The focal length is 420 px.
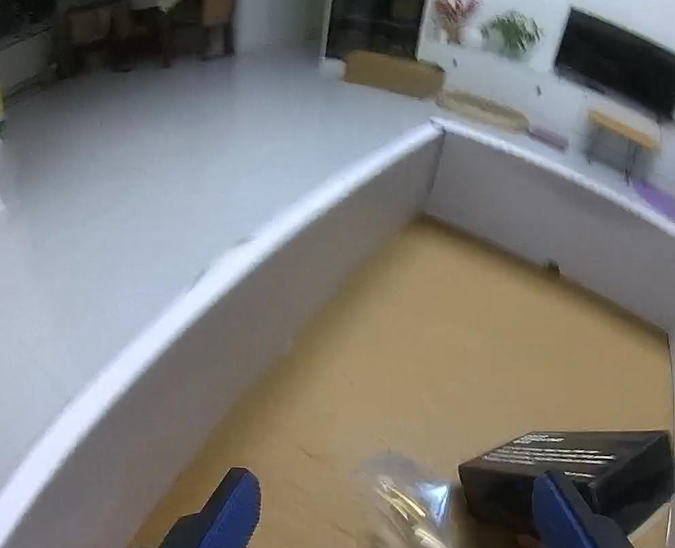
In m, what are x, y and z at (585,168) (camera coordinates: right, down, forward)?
(1.414, -0.703, 2.120)

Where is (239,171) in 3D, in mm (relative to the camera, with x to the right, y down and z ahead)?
(-420, -449, 1735)

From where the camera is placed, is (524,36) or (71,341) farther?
(524,36)

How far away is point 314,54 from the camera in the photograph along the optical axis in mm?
3441

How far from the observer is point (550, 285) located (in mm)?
354

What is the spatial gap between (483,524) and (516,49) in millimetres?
3082

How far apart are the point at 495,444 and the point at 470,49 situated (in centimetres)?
295.9

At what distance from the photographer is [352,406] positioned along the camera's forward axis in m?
0.24

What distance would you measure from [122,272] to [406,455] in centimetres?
125.8

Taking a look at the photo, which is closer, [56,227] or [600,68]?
[56,227]

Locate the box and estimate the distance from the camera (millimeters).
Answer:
(334, 247), 281 millimeters

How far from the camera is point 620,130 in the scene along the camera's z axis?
2.05m

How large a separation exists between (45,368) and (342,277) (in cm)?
105.4

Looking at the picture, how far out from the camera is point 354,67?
8.860 ft

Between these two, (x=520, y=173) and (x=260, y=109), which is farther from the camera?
(x=260, y=109)

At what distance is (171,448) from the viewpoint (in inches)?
7.44

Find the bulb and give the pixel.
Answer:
(403, 512)

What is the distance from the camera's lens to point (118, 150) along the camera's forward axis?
197.4cm

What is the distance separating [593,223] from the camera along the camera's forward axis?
1.094ft
